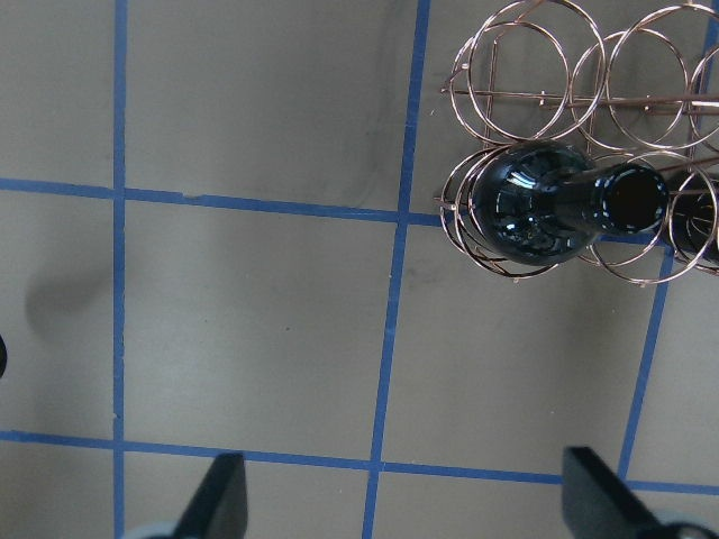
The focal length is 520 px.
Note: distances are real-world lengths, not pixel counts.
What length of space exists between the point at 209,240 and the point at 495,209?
268 millimetres

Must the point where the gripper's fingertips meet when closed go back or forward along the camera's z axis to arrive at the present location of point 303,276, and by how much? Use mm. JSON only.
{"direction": "forward", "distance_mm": 302}

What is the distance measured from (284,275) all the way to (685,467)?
1.398ft

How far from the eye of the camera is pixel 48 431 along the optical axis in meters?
0.491

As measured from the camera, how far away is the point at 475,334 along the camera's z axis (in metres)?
0.472

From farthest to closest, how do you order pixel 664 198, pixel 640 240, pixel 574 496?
1. pixel 640 240
2. pixel 664 198
3. pixel 574 496

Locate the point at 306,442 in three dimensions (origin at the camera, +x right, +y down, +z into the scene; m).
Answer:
(-0.057, 0.168, 0.493)

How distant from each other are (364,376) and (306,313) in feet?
0.263

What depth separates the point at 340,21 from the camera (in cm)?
41.9

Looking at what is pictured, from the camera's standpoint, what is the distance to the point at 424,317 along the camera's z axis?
0.468m

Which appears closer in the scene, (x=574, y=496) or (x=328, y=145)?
(x=574, y=496)

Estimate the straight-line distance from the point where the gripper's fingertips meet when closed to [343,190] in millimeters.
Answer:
314

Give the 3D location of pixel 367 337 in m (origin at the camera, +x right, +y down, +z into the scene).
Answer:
(0.001, 0.065, 0.472)

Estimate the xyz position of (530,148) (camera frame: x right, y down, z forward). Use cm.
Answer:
(9.0, -6.4, 28.4)

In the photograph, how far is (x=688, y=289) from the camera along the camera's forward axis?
1.521ft

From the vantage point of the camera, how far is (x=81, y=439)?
49.2cm

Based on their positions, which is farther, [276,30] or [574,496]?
[276,30]

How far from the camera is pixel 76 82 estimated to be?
0.428 m

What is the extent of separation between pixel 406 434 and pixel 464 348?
100 mm

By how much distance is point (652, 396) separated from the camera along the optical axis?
1.588 feet

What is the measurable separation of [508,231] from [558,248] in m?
0.029

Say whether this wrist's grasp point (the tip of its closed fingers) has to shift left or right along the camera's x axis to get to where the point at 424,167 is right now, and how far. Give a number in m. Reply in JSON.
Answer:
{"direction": "right", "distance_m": 0.038}

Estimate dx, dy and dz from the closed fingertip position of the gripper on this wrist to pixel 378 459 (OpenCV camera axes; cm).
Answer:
(0.0, 12.5, 33.7)

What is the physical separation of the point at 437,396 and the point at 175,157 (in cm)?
31.6

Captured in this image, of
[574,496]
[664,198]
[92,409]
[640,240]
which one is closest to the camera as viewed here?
[574,496]

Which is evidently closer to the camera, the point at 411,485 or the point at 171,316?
the point at 171,316

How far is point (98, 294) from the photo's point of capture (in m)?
0.464
